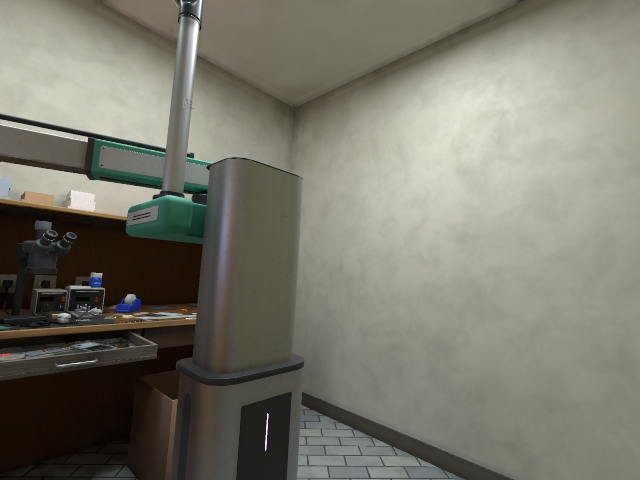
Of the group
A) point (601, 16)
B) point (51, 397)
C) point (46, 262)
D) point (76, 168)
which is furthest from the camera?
point (51, 397)

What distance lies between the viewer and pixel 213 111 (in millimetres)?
2331

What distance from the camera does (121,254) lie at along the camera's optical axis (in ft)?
6.09

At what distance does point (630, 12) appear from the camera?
1390mm

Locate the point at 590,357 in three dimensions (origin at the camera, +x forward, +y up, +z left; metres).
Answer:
(1.353, -0.491, -1.129)

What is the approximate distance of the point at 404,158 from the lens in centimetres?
207.2

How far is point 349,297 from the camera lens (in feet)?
7.37

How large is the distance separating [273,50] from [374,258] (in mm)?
1544

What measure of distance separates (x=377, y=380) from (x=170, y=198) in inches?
68.75

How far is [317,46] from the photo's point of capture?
211.0 cm

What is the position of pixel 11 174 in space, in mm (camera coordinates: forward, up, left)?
(1549, 313, 1475)

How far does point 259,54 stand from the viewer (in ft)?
7.27

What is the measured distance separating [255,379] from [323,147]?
2147 mm

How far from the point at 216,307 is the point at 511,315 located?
1.44 meters

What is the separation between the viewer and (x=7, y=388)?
4.921 ft

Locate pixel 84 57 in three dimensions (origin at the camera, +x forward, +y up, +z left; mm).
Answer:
(1778, 1001, 1292)

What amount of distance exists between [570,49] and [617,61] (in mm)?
205

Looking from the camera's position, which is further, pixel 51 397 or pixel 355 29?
pixel 355 29

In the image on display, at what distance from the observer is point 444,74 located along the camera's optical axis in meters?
1.95

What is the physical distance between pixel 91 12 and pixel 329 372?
2.63m

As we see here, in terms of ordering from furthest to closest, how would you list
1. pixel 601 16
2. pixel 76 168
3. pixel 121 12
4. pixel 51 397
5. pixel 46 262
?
pixel 121 12, pixel 51 397, pixel 601 16, pixel 46 262, pixel 76 168

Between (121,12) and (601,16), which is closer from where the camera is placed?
(601,16)

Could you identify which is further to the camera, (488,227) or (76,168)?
(488,227)
